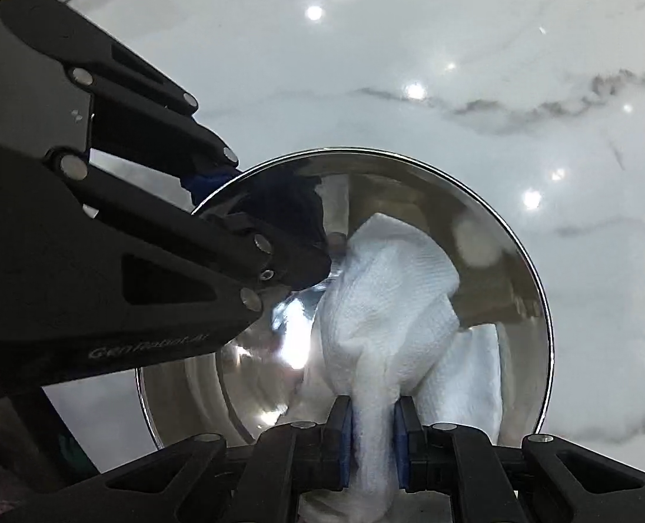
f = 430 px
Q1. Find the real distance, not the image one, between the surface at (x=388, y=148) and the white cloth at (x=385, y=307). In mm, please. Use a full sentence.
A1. The surface at (x=388, y=148) and the white cloth at (x=385, y=307) sit about 114 mm from each other.

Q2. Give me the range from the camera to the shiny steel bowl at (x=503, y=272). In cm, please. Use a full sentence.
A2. From where the picture was taken, the shiny steel bowl at (x=503, y=272) is about 13.8 cm away.

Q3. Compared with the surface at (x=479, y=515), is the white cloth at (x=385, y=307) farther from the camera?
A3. Yes.

